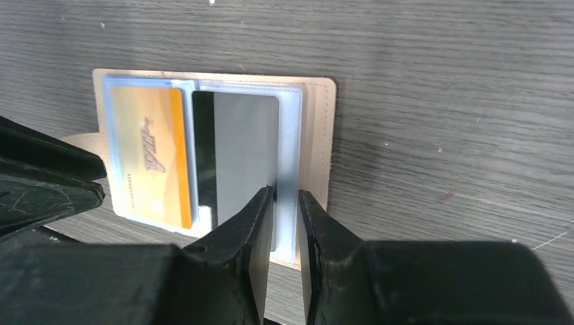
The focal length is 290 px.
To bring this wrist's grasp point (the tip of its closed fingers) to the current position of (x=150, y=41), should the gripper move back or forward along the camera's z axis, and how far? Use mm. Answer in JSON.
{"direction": "forward", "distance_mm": 20}

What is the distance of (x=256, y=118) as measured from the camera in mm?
152

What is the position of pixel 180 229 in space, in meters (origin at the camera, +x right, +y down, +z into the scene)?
(-0.072, 0.043, 0.193)

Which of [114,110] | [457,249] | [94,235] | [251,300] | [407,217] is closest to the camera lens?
[457,249]

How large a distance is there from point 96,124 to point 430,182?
0.706 ft

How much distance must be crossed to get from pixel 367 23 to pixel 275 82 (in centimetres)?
5.0

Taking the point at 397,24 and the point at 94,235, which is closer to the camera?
the point at 397,24

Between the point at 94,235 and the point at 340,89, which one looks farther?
the point at 94,235

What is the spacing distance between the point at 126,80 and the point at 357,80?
0.138 metres

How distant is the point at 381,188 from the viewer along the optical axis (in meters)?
0.145

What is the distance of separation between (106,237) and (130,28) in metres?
0.163

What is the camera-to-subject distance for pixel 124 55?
17.9 centimetres

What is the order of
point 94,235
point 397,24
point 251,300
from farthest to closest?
point 94,235 → point 397,24 → point 251,300

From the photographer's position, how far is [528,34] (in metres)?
0.109

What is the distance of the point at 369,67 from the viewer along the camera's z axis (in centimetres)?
13.2

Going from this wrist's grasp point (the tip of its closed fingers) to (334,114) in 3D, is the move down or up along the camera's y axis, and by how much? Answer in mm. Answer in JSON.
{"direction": "up", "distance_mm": 41}

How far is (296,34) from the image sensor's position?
0.139 m

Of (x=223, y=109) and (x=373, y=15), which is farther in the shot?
(x=223, y=109)

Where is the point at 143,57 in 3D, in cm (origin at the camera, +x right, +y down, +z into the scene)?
(-8.7, -6.3, 17.4)

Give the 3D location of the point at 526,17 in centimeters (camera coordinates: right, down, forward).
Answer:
(8.9, -5.4, 10.8)

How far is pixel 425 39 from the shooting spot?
4.78 inches

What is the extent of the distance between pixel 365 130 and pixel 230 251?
9.3 centimetres

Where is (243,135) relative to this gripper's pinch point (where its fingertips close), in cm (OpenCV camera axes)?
(-2.1, -3.2, 0.7)

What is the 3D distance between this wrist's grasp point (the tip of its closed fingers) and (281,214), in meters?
0.020

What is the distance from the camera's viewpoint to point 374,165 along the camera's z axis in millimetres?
143

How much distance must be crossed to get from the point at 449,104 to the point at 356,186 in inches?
2.21

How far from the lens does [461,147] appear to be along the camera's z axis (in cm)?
12.7
